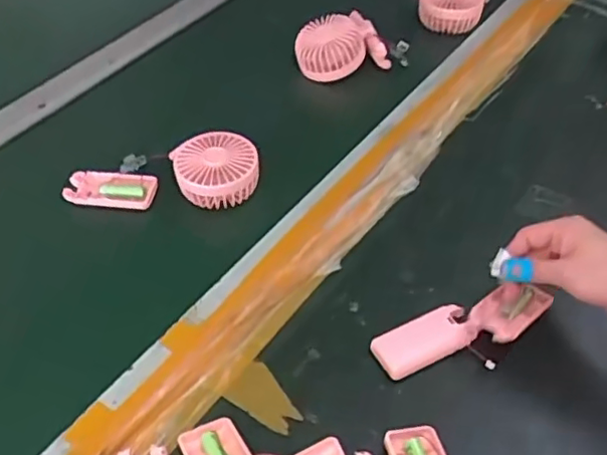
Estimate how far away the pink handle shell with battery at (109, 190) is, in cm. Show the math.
Edge pixels: (63, 188), (155, 195)
Real span ≈ 10.1 cm
Span in the image = √((155 − 63)² + (195 − 188)²) = 92 px
Focal length ≈ 630 px
Distance from the camera = focal length × real span / span in the image = 630 × 10.1 / 92 = 69.2 cm
